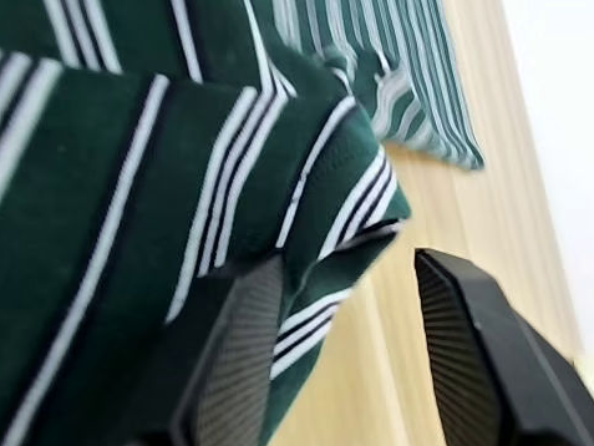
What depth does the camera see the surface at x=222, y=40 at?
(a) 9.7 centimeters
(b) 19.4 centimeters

a

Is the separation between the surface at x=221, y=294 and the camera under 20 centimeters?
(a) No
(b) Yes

b

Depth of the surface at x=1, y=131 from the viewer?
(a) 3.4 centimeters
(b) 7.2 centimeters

b

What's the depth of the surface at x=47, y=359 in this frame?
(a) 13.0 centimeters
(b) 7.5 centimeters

b

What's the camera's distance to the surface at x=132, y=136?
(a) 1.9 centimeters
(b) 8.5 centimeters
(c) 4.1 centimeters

b

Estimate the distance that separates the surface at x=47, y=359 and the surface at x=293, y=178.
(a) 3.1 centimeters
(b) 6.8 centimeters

b

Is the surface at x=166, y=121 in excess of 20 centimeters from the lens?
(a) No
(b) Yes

a

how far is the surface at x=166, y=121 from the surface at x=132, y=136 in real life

0.8 centimeters

